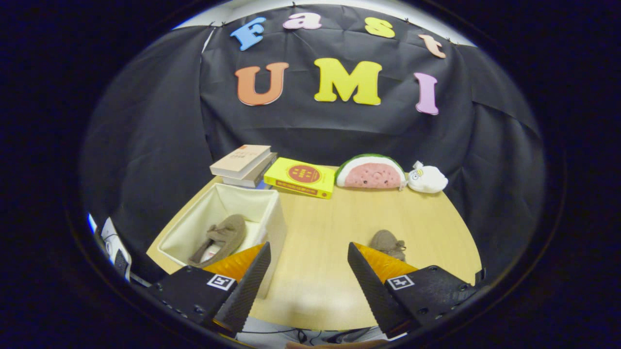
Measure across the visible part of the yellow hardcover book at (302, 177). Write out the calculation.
True size ~ 26.4 cm
Endpoints: (268, 169), (333, 185)
Size in the image = sqrt((333 - 268)**2 + (185 - 169)**2) = 67 px
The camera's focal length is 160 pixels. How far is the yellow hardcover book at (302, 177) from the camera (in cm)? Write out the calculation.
Depth = focal length * true size / size in the image = 160 * 26.4 / 67 = 63.0 cm
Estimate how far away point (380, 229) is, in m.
0.429
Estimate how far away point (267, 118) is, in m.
0.831
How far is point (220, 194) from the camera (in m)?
0.383
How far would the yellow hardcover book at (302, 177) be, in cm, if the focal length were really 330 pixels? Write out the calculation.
Depth = focal length * true size / size in the image = 330 * 26.4 / 67 = 130.0 cm
